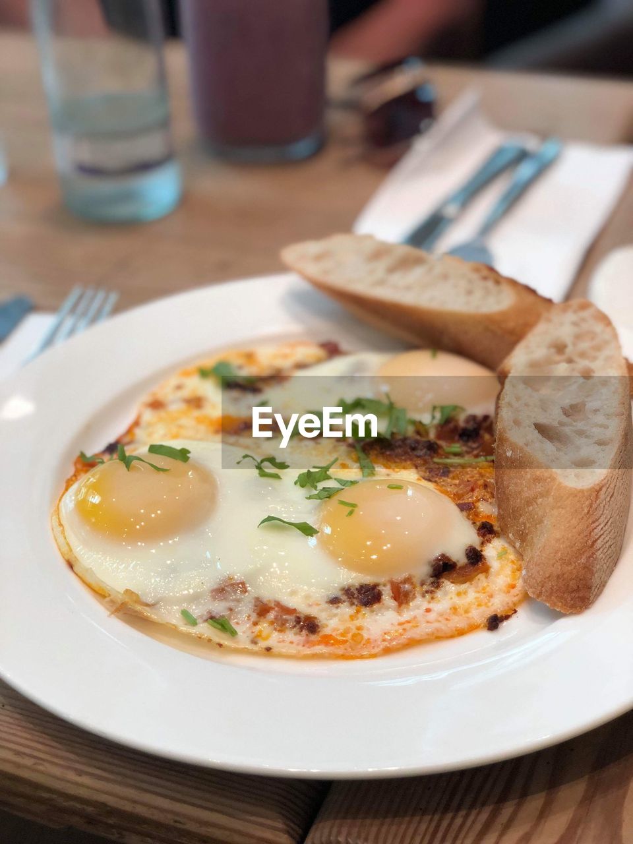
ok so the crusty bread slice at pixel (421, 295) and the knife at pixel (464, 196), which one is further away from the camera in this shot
The knife
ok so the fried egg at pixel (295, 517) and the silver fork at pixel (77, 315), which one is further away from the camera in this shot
The silver fork
